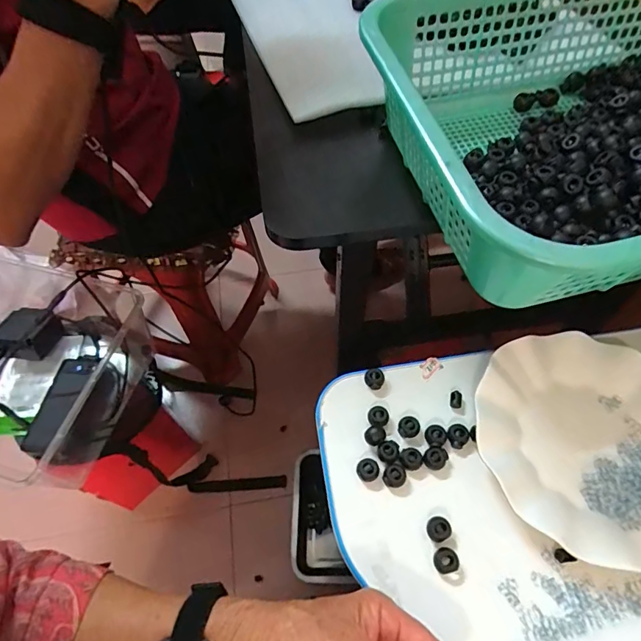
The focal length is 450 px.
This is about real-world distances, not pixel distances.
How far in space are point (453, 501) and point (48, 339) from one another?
0.734m

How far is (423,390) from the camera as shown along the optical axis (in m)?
0.404

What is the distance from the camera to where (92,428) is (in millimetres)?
702

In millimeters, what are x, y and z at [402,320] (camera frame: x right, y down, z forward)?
(108, 0, 588)

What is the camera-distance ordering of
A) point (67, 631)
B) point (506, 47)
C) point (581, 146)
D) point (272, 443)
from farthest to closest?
point (272, 443)
point (506, 47)
point (581, 146)
point (67, 631)

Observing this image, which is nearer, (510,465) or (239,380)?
(510,465)

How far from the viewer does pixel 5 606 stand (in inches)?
11.75

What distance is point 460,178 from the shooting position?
256 millimetres

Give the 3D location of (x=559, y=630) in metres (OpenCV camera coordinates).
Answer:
(0.164, 0.213, 0.306)

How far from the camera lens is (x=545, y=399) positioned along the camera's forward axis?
0.385m

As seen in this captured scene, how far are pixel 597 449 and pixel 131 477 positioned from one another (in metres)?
0.804

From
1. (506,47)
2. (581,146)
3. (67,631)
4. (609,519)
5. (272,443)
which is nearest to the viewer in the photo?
(67,631)

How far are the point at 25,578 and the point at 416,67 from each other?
1.690 feet

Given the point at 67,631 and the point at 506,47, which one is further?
the point at 506,47

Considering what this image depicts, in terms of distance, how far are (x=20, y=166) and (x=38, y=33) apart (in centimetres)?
10.5

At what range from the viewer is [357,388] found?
40.1 cm

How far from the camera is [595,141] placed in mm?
373

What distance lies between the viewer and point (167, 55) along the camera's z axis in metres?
1.200

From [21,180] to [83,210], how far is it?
0.803 feet

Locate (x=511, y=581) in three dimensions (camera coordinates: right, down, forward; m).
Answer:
(0.138, 0.188, 0.321)

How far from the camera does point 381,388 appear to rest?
401 mm

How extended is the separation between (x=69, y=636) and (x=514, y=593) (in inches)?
12.00

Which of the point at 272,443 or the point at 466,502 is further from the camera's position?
the point at 272,443
